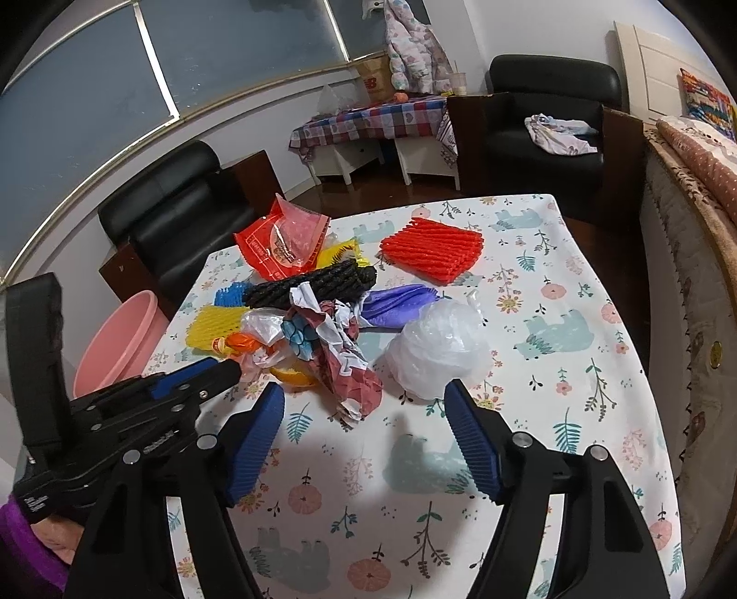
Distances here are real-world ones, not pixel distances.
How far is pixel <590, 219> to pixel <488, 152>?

That's roughly 53.7 cm.

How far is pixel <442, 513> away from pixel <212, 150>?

Around 186.2 cm.

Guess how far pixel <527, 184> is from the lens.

99.5 cm.

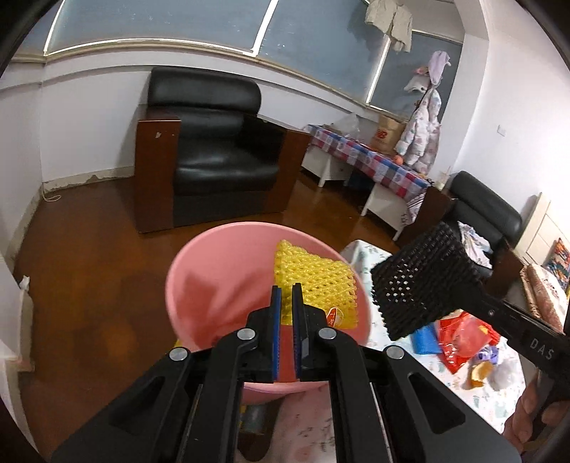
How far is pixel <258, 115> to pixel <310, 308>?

That's roughly 156.4 cm.

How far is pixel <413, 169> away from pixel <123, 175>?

Around 239.5 cm.

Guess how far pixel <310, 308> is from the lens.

9.5 cm.

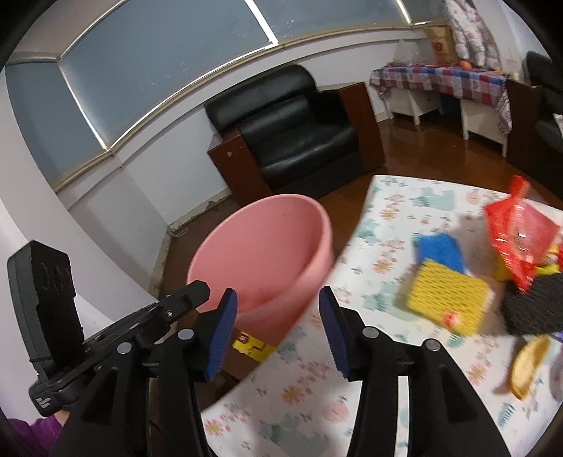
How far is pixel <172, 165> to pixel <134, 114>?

That's roughly 57.0 cm.

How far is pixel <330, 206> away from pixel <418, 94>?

Around 137.2 cm.

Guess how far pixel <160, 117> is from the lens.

127.5 cm.

